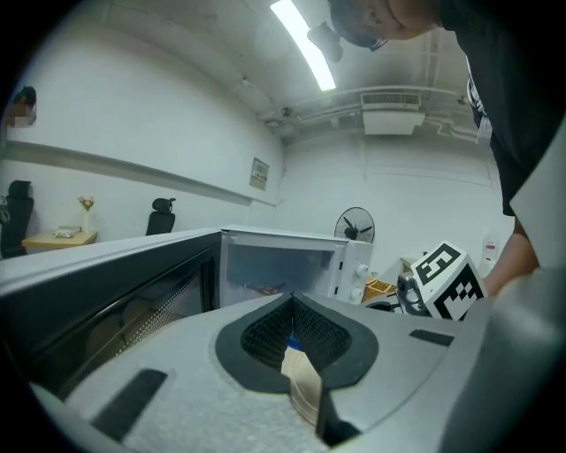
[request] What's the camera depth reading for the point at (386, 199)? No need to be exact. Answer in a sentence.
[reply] From the lens, the point at (386, 199) is about 1.9 m away.
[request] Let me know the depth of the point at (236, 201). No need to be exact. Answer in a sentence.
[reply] Seen from the camera, the point at (236, 201) lies at a depth of 2.2 m.
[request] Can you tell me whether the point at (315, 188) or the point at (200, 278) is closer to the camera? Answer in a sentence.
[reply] Looking at the point at (315, 188) and the point at (200, 278), what sits nearer the lens is the point at (200, 278).
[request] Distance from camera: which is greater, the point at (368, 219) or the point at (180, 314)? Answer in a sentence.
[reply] Seen from the camera, of the point at (368, 219) and the point at (180, 314) the further one is the point at (368, 219).
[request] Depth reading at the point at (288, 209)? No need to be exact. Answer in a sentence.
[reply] The image puts the point at (288, 209) at a depth of 2.8 m.
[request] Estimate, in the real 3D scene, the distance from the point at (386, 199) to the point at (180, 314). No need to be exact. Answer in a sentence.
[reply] The vector from the point at (386, 199) to the point at (180, 314) has a length of 2.6 m.
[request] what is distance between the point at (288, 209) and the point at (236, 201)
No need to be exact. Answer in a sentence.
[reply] The point at (236, 201) lies at a distance from the point at (288, 209) of about 1.1 m.
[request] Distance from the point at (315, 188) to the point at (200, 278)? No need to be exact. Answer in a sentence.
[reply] The estimated distance from the point at (315, 188) to the point at (200, 278) is 2.6 m.
